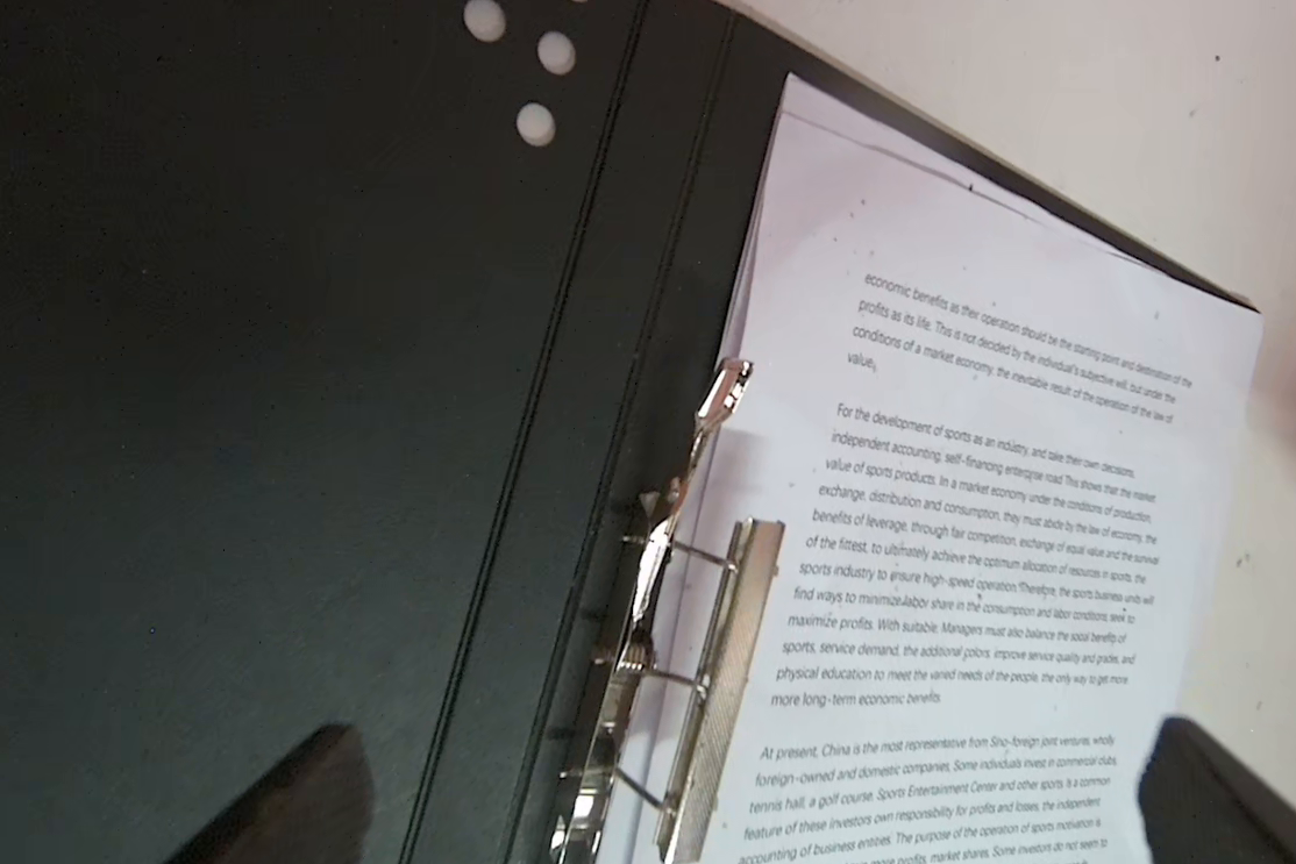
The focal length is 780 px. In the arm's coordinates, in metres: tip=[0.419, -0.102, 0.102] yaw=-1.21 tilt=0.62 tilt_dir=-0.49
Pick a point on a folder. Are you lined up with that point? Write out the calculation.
Folder: at (165, 385)
Spot straight below the gripper: (542, 557)
Error right in the picture ≈ -0.065 m
Error up in the picture ≈ 0.040 m
Picture right, in the arm's axes = (cos(yaw), sin(yaw)) = (cos(-1.21), sin(-1.21)) = (0.353, -0.936)
Picture up, in the arm's axes = (-sin(yaw), cos(yaw)) = (0.936, 0.353)
Move = error right * picture right + error up * picture up = -0.065 * (0.353, -0.936) + 0.040 * (0.936, 0.353) = (0.014, 0.075) m
New position = tip + move = (0.419, -0.102) + (0.014, 0.075) = (0.433, -0.027) m
Distance to move = sqrt(0.014^2 + 0.075^2) = 0.076 m
Lined up (within 0.02 m)? 0.076 >= 0.02, so no
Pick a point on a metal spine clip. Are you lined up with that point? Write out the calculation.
Metal spine clip: at (622, 666)
Spot straight below the gripper: (542, 557)
Error right in the picture ≈ 0.015 m
Error up in the picture ≈ -0.024 m
Picture right, in the arm's axes = (cos(yaw), sin(yaw)) = (cos(-1.21), sin(-1.21)) = (0.353, -0.936)
Picture up, in the arm's axes = (-sin(yaw), cos(yaw)) = (0.936, 0.353)
Move = error right * picture right + error up * picture up = 0.015 * (0.353, -0.936) + (-0.024) * (0.936, 0.353) = (-0.017, -0.023) m
New position = tip + move = (0.419, -0.102) + (-0.017, -0.023) = (0.402, -0.125) m
Distance to move = sqrt((-0.017)^2 + (-0.023)^2) = 0.029 m
Lined up (within 0.02 m)? 0.029 >= 0.02, so no
